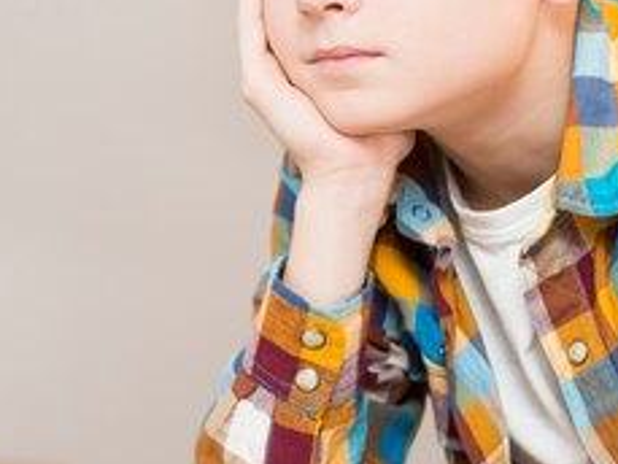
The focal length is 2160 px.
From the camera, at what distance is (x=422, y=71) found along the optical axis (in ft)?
4.26

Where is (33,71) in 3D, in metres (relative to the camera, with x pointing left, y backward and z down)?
(0.42, -3.30, -0.25)

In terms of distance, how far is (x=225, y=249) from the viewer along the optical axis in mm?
3468

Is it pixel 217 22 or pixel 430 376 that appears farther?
pixel 217 22

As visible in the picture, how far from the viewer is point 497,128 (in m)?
1.41

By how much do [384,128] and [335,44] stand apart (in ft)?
0.25

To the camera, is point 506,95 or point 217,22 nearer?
point 506,95

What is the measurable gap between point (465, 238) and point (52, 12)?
1958 millimetres

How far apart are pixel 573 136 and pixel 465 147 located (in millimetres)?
118

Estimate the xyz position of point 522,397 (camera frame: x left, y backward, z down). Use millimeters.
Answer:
(-141, -1428, 109)

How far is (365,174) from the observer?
138 cm

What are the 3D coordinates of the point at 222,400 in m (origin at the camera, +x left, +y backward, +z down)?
(0.06, -1.39, 0.11)

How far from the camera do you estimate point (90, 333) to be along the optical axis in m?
3.36

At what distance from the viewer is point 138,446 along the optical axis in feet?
11.2

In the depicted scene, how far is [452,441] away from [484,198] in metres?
0.17

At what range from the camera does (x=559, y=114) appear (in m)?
1.41

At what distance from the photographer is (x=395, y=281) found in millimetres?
1451

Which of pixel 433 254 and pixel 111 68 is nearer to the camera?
pixel 433 254

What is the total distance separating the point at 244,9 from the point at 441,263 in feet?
0.72

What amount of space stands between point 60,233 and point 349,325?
6.63 feet

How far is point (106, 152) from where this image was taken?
3385 mm
